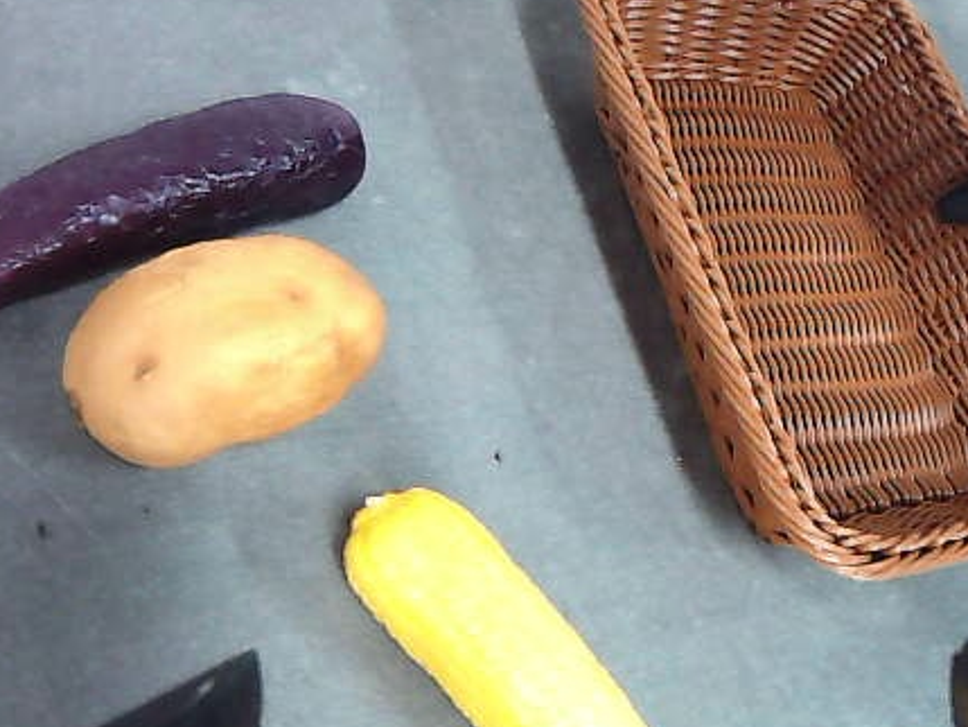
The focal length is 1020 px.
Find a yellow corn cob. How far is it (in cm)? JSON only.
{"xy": [508, 658], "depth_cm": 30.3}
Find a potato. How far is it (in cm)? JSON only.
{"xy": [222, 346], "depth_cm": 29.1}
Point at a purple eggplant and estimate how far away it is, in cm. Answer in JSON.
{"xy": [145, 199], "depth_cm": 32.4}
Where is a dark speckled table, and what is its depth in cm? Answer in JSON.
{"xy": [551, 382], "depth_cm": 40.3}
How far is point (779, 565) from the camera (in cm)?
41.2
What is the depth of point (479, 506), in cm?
36.6
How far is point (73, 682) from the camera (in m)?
0.29
